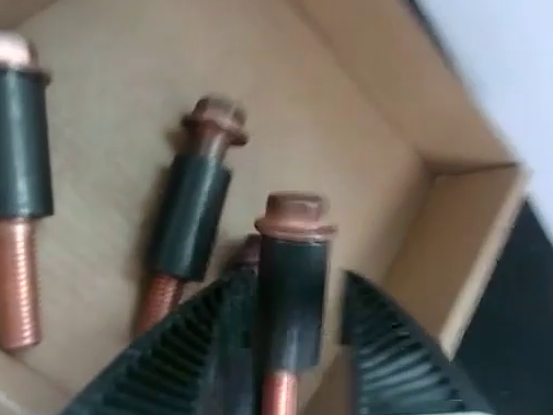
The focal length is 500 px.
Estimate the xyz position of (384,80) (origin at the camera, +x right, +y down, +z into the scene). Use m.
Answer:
(0.044, -0.051, 0.200)

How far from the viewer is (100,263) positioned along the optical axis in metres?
0.152

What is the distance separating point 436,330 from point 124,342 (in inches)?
4.03

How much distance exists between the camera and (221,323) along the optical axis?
0.113 meters

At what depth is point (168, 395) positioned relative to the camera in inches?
3.45

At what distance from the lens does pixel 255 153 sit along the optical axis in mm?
184

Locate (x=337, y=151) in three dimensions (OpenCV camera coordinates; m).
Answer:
(0.025, -0.023, 0.204)

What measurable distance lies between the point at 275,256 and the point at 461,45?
161 millimetres

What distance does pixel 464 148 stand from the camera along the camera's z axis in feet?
0.679

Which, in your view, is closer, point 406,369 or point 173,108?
point 406,369

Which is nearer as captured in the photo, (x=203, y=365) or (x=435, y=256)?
(x=203, y=365)

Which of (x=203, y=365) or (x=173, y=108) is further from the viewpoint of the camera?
(x=173, y=108)

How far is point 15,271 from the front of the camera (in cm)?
13.2

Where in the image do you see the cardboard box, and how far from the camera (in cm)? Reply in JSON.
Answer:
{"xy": [375, 77], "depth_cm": 20.1}

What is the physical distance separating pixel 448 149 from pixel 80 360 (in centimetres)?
16.2

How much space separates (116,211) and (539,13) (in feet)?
0.582

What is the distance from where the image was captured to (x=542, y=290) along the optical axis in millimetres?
266

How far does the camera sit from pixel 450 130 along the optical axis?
8.00 inches
